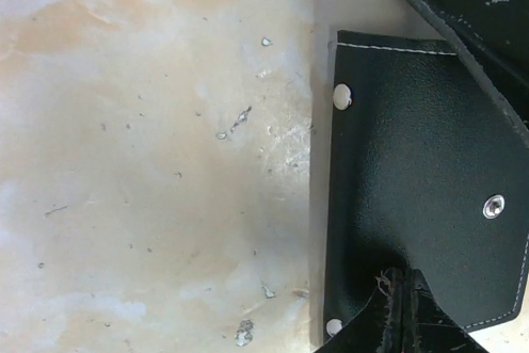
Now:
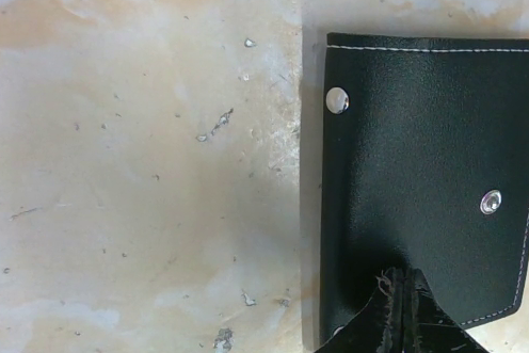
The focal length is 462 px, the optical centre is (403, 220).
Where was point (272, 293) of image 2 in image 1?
[291, 286]
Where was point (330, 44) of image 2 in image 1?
[339, 41]
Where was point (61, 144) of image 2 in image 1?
[89, 144]
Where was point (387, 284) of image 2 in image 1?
on the gripper
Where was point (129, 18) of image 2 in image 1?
[151, 21]
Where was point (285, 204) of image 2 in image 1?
[302, 198]
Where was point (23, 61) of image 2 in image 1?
[53, 65]
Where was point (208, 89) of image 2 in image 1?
[227, 87]
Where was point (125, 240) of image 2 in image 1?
[150, 235]
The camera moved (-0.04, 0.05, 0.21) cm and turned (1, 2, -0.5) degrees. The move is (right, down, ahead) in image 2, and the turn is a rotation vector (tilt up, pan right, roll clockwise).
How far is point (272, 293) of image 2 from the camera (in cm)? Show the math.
Same point in image 1: (291, 286)
Lens distortion: small
Corrected for the turn = (291, 286) rotated by (-1, -2, 0.5) degrees = (273, 294)
Disparity in x = 273 − 272 = 1 px, too small to triangulate
Estimated depth ≈ 14.1 cm
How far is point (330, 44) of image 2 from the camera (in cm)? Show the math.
Same point in image 1: (339, 41)
Lens distortion: small
Corrected for the turn = (339, 41) rotated by (-1, -2, 0.5) degrees = (324, 49)
Disparity in x = 324 − 330 = -6 px, too small to triangulate
Estimated depth ≈ 11.8 cm
